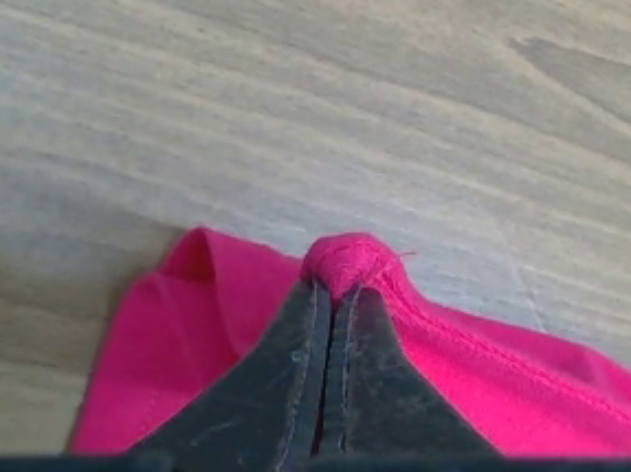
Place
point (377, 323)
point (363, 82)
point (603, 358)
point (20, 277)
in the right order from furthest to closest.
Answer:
point (603, 358) > point (363, 82) > point (20, 277) > point (377, 323)

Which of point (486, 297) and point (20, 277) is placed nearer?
point (20, 277)

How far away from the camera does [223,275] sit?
209 mm

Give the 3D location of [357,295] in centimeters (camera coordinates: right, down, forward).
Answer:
(0.7, 0.9, 13.5)

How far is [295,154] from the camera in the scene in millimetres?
225

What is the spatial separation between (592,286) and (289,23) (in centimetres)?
12.7

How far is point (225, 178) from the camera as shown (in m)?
0.217

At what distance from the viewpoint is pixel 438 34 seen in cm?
24.4

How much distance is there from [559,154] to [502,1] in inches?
1.99

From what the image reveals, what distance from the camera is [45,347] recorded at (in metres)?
0.199

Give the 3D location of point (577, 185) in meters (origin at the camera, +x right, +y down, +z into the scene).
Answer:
(0.083, -0.016, 0.266)

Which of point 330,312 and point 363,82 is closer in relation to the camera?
point 330,312

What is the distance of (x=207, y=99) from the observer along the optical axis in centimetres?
21.5

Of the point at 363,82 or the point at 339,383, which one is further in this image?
the point at 363,82

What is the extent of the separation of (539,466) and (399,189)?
20.6 cm

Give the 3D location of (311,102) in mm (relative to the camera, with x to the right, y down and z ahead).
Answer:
(-1, -35, 227)

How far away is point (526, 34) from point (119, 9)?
123 mm

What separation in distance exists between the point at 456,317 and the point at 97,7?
0.126 m

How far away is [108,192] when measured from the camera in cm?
20.4

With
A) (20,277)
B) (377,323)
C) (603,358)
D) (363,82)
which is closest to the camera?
(377,323)

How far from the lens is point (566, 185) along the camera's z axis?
0.868 feet

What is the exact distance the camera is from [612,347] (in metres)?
0.273
